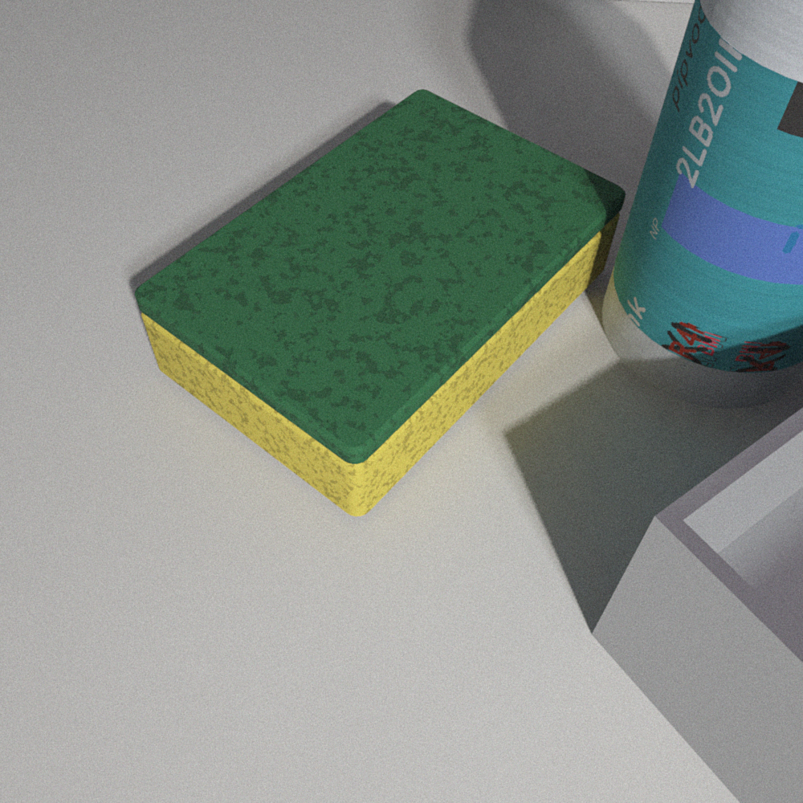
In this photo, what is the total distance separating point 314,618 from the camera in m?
0.185

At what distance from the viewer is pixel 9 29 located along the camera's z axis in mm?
317

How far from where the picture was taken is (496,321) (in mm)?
198

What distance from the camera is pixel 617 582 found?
19.1 centimetres

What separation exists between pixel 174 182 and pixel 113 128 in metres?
0.036

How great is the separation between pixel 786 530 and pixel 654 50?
200mm

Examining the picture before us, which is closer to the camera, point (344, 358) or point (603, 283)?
point (344, 358)

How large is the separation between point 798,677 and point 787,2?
0.110m

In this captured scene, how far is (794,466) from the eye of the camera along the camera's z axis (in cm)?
17.5

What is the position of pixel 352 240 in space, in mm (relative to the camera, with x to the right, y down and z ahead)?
(-12, -40, 212)

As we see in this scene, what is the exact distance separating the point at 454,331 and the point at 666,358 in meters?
0.058

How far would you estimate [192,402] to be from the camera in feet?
0.716

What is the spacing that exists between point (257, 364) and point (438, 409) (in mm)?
43

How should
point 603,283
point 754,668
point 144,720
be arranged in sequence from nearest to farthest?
point 754,668 → point 144,720 → point 603,283

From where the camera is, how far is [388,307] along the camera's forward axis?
0.199m

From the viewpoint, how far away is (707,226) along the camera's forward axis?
18.2cm

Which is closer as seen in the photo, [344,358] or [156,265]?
[344,358]

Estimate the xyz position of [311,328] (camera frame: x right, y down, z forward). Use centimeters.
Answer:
(-2.0, -1.6, 19.5)

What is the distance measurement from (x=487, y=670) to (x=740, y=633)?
0.058 m

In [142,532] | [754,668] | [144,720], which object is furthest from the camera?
[142,532]

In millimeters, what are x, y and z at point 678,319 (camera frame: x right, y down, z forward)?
(66, -19, 203)

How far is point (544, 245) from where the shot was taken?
0.696 ft
